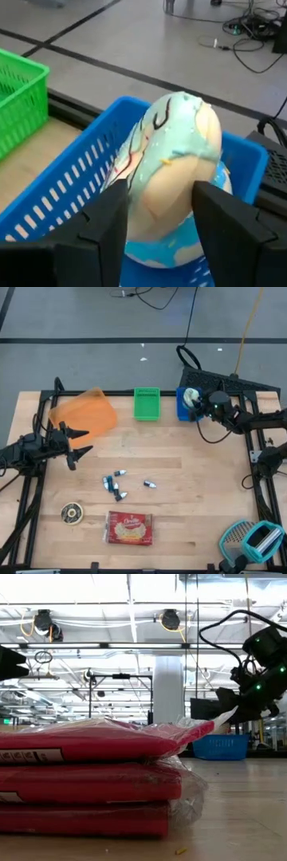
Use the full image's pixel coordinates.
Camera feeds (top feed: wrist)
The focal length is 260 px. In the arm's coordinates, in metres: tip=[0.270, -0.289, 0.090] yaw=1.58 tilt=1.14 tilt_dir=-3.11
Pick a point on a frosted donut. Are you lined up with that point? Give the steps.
Frosted donut: at (171, 163)
Where the gripper would land if it went straight down: (159, 189)
Gap right in the picture ≈ 0.005 m
Gap up in the picture ≈ 0.000 m
Picture right, in the arm's axes = (cos(yaw), sin(yaw)) = (cos(1.58), sin(1.58)) = (-0.009, 1.000)
Picture up, in the arm's axes = (-sin(yaw), cos(yaw)) = (-1.000, -0.009)
Move = gap right × picture right + gap up × picture up = 0.005 × (-0.009, 1.000) + 0.000 × (-1.000, -0.009) = (0.000, 0.005) m
Target = tip + move = (0.270, -0.289) + (0.000, 0.005) = (0.270, -0.284) m
Distance to move = √(0.000² + 0.005²) = 0.005 m
Lined up (within 0.02 m)? 0.005 < 0.02, so yes
